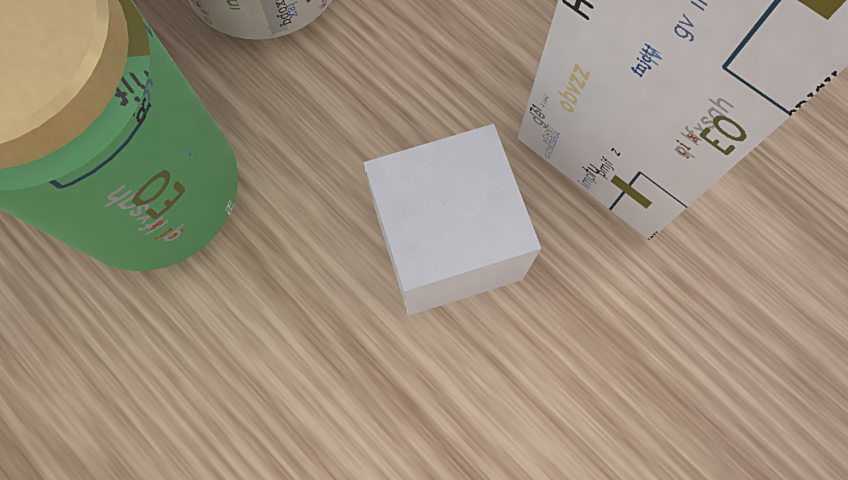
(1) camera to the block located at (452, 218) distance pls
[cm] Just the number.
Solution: 22
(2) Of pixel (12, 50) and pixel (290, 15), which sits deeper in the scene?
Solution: pixel (290, 15)
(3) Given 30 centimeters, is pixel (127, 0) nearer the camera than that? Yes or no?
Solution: yes
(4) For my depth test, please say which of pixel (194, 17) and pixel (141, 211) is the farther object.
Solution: pixel (194, 17)
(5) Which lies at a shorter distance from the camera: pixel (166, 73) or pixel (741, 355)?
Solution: pixel (166, 73)
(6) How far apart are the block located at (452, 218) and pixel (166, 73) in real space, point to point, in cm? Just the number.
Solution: 9
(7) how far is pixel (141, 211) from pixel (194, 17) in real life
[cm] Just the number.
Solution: 12
